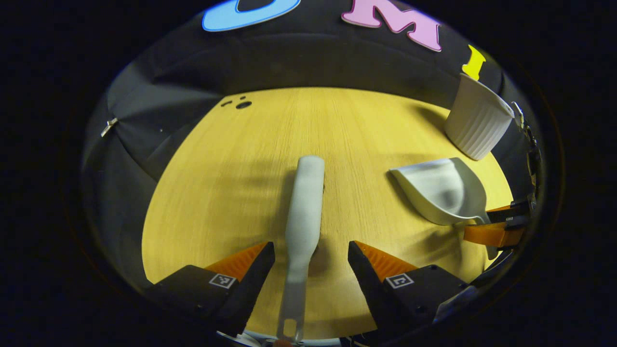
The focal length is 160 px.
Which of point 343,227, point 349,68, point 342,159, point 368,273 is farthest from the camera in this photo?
point 349,68

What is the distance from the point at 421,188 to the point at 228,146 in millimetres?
408

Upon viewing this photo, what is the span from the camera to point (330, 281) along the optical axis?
0.156 metres

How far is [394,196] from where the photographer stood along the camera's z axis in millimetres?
225

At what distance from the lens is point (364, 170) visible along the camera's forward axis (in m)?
0.258

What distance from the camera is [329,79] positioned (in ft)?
1.470

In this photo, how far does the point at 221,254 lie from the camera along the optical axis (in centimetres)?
17.5

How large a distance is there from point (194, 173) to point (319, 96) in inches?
17.24

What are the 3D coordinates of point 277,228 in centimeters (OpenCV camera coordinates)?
(-4.2, 8.3, 20.3)

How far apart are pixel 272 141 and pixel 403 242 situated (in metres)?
0.319

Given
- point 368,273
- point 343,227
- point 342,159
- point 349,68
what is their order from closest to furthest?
point 368,273 < point 343,227 < point 342,159 < point 349,68

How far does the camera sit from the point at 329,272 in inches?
6.45

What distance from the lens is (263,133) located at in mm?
329

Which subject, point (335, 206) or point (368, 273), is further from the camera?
point (335, 206)

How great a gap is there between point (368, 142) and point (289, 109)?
0.784 feet

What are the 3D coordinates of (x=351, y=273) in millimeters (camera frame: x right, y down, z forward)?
(57, 145, 159)

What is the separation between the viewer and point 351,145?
0.294m

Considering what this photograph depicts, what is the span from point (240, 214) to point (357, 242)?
173 mm

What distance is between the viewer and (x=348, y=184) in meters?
0.243

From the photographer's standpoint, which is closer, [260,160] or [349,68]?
[260,160]

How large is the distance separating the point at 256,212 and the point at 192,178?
18.0cm

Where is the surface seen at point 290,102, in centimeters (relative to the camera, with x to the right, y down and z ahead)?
(-5.3, -25.1, 41.3)

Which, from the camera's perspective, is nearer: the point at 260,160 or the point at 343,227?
the point at 343,227
